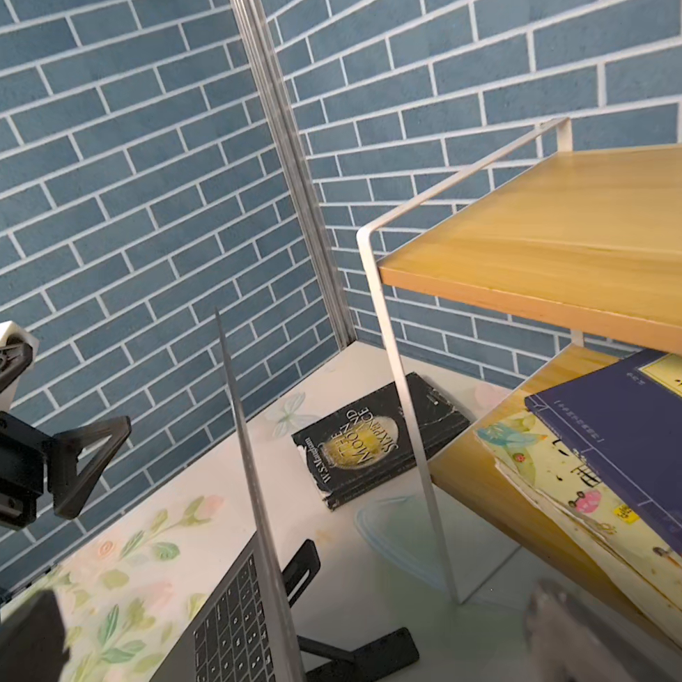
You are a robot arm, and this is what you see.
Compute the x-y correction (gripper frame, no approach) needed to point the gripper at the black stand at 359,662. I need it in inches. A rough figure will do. 3 inches to the right; 14 inches down
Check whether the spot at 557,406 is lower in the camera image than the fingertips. no
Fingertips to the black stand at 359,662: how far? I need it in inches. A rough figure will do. 17 inches
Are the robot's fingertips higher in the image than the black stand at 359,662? yes
